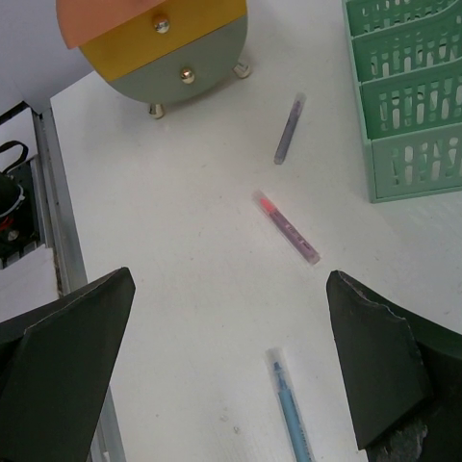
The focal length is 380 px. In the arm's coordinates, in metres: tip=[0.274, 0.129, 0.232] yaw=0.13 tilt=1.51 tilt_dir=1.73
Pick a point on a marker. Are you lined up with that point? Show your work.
Marker: pixel (269, 209)
Going straight down, the gripper lands at: (316, 397)
Offset right in the picture ≈ -0.031 m
Offset up in the picture ≈ 0.201 m
Picture right, in the arm's axes = (cos(yaw), sin(yaw)) = (cos(0.13), sin(0.13)) = (0.992, 0.130)
Picture up, in the arm's axes = (-sin(yaw), cos(yaw)) = (-0.130, 0.992)
Move = offset right · picture right + offset up · picture up = -0.031 · (0.992, 0.130) + 0.201 · (-0.130, 0.992) = (-0.057, 0.195) m
Goal = tip + move = (0.274, 0.129) + (-0.057, 0.195) = (0.217, 0.324) m
Length of the move = √((-0.057)² + 0.195²) = 0.203 m
Lined up (within 0.02 m)? 0.203 ≥ 0.02, so no
